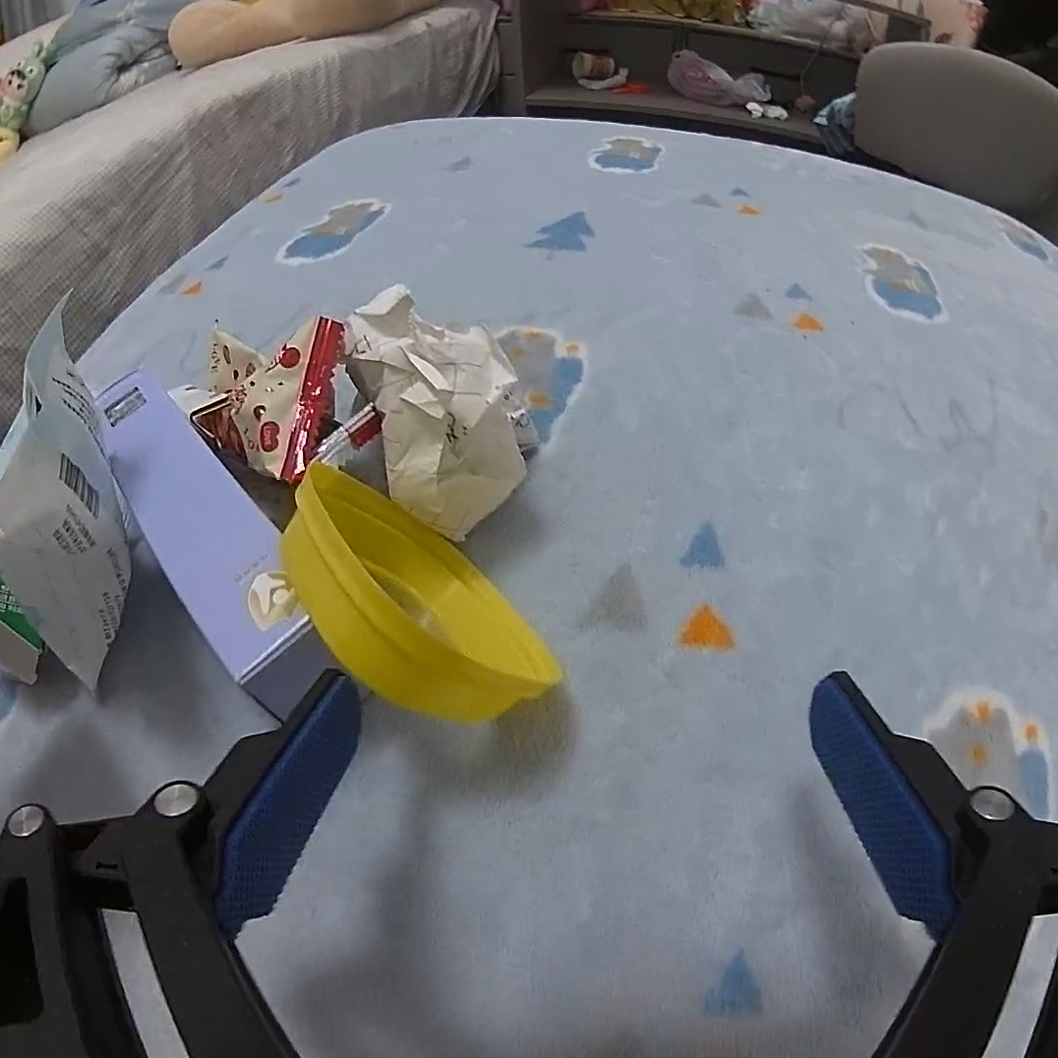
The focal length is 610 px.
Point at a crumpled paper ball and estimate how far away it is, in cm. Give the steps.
Pixel: (440, 420)
Edges: (382, 428), (515, 385)
Size in the image = sqrt((515 - 382)**2 + (428 - 385)**2) = 140 px
Physical size ~ 3.7 cm
Depth = focal length * physical size / size in the image = 610 * 3.7 / 140 = 16.1 cm
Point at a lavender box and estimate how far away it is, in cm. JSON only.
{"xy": [214, 533], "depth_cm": 13.4}
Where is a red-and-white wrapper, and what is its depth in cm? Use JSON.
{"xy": [278, 405], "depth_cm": 14.4}
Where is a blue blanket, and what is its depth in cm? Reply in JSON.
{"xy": [883, 464], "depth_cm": 21.4}
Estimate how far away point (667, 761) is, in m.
0.147
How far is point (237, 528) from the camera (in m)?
0.135
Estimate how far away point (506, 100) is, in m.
1.267
